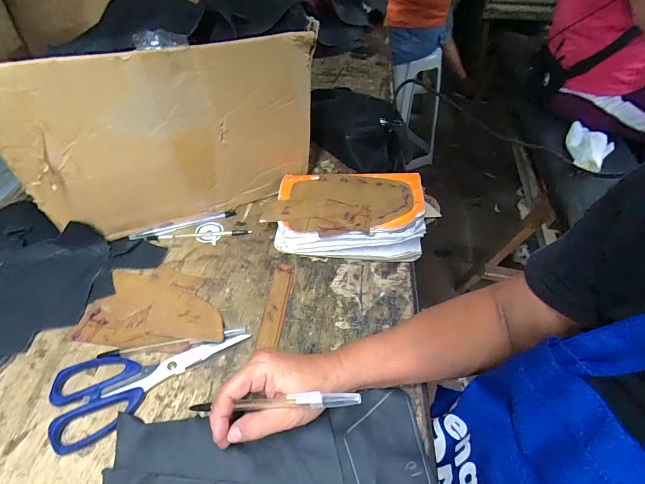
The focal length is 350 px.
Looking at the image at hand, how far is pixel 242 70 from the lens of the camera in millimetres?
381

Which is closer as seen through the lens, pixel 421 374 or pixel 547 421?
pixel 547 421

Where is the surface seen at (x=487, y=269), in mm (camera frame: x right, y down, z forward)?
(556, 93, 1162)

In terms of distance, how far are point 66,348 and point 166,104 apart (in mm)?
283

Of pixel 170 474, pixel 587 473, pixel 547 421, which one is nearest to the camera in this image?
pixel 587 473

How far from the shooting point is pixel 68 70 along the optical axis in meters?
0.311

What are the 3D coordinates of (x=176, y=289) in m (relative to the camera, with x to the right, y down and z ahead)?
(-0.179, 0.059, 0.426)

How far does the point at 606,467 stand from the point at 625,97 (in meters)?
1.257

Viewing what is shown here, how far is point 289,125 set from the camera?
1.569 feet

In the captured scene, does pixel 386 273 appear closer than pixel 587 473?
No

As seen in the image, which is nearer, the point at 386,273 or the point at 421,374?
the point at 421,374

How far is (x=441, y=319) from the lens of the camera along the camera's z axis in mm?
343

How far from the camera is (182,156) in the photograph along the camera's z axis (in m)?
0.421

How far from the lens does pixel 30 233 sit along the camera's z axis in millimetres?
463

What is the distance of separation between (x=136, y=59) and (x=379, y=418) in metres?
0.409

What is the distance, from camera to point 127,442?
31.1 centimetres

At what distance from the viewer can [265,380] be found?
11.53 inches

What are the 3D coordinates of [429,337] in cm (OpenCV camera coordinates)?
(10.3, 9.2, 33.2)

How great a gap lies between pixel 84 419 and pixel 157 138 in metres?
0.295

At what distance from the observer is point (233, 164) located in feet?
1.539

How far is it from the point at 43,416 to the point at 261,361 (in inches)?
8.77

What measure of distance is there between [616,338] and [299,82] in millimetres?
411

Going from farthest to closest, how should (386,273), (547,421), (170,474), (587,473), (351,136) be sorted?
(351,136) → (386,273) → (170,474) → (547,421) → (587,473)
